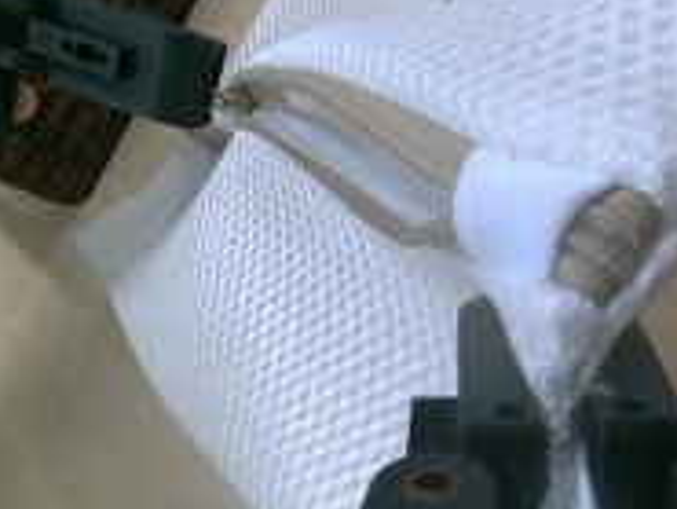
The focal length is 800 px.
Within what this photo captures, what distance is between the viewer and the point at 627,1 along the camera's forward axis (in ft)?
0.479

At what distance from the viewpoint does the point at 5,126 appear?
0.805 feet

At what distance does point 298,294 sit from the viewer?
212mm

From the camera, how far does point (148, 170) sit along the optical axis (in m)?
0.388

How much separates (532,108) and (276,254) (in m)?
0.106

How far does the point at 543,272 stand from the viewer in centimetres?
11.0

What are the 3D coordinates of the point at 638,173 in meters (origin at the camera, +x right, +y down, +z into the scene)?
(0.041, -0.011, 0.106)

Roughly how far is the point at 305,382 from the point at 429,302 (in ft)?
0.124

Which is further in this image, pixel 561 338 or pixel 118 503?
pixel 118 503

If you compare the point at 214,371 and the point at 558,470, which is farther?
the point at 214,371

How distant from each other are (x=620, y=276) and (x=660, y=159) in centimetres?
1.7

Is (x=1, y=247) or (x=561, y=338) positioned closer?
(x=561, y=338)

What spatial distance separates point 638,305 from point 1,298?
0.399m

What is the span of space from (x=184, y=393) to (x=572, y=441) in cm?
16.6

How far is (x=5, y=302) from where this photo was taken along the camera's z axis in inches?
17.04

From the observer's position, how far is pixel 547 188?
0.116m

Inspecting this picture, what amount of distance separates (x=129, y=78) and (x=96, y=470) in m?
0.170

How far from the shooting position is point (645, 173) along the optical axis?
105 millimetres

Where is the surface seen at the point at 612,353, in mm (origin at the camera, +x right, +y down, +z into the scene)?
(34, 12, 94)

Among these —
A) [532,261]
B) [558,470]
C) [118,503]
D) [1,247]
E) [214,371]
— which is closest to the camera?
[558,470]

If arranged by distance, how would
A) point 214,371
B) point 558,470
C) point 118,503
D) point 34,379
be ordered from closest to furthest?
point 558,470, point 214,371, point 118,503, point 34,379

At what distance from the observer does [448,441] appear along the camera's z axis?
8.7 cm

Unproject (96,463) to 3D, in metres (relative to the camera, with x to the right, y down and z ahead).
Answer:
(-0.089, 0.078, 0.310)
